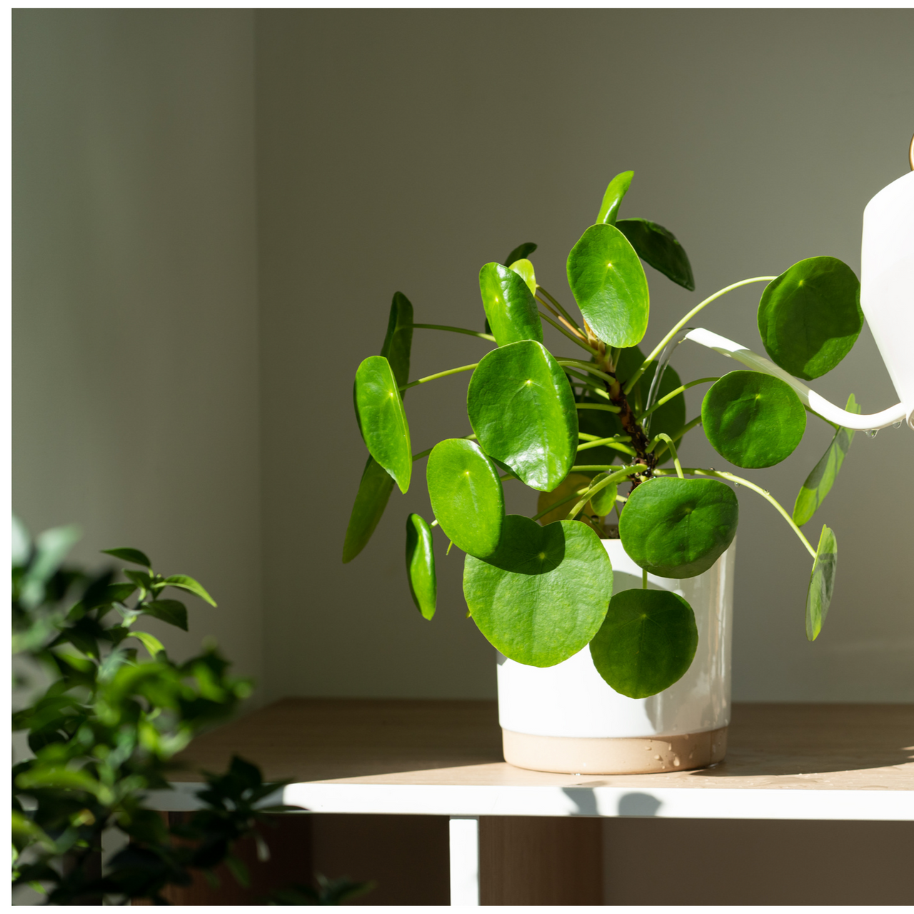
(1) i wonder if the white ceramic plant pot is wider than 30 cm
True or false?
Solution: false
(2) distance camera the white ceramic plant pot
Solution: about 94 cm
